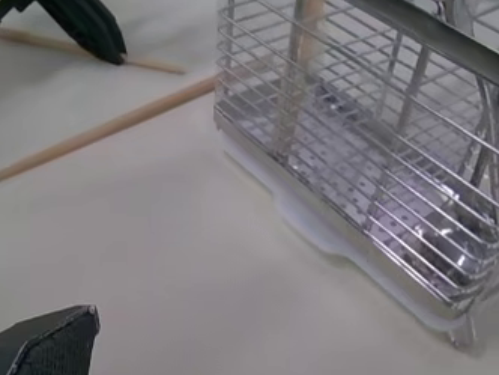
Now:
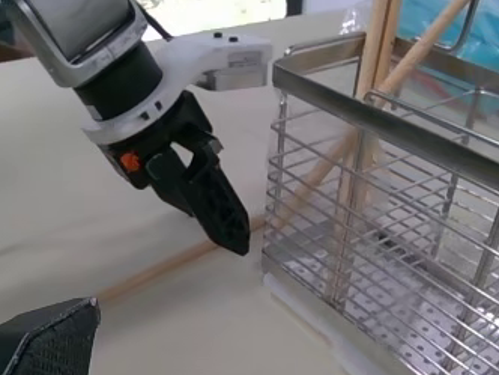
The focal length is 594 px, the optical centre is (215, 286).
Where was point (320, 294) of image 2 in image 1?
[265, 148]
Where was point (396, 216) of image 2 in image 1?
[338, 71]
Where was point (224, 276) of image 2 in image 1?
[178, 132]
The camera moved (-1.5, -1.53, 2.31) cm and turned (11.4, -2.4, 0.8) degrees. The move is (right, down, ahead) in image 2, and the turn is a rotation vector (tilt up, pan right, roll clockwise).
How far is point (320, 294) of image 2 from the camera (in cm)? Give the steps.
Same point in image 1: (265, 148)
Lens distortion: small
Corrected for the turn = (265, 148) rotated by (-11.4, 2.4, -0.8) degrees = (288, 267)
Parallax in x = 288 − 320 = -32 px
Pixels from centre = 288 − 215 = 73 px
Depth = (focal length × move right − pixels from centre × move ahead) / parallax = (594 × (-1.5) − 73 × 2.31) / (-32) = (-891 − 168.63) / (-32) = -1059.63 / (-32) = 33.1 cm
